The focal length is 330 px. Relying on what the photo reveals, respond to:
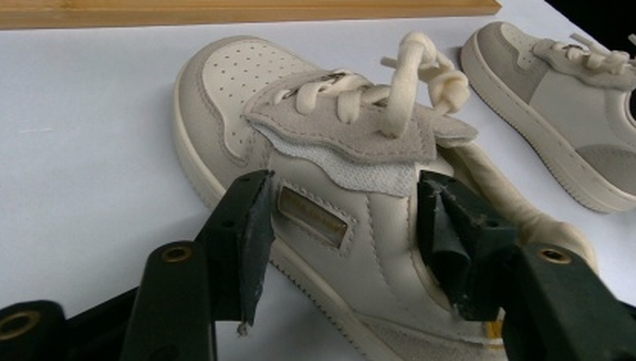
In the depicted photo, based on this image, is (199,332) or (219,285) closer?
(199,332)

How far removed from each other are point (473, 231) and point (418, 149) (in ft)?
0.078

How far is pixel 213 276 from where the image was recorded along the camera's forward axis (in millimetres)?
69

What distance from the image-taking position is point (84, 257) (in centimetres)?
11.0

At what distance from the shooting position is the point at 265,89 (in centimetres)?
11.8

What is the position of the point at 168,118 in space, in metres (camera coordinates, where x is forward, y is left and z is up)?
(0.151, 0.068, 0.028)

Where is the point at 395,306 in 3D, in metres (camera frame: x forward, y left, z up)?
(0.091, -0.021, -0.035)

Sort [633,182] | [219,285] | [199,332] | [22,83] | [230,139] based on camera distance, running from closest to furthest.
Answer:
[199,332]
[219,285]
[230,139]
[22,83]
[633,182]

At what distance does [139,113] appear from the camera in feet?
0.483

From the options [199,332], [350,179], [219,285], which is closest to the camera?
[199,332]

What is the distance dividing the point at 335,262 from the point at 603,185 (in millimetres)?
211

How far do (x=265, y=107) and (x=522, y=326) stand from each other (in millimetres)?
88

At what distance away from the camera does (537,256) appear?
0.065 m

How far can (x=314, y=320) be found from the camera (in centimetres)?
12.4

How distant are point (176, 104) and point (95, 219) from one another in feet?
0.167

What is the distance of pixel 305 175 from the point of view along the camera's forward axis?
0.322 ft

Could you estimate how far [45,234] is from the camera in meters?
0.110

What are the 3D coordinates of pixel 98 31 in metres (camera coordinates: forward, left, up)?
(0.165, 0.110, 0.075)

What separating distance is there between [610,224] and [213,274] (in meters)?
0.267

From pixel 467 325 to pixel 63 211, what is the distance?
13.2 cm

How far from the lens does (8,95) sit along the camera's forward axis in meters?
0.132

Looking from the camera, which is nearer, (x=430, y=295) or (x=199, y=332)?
(x=199, y=332)
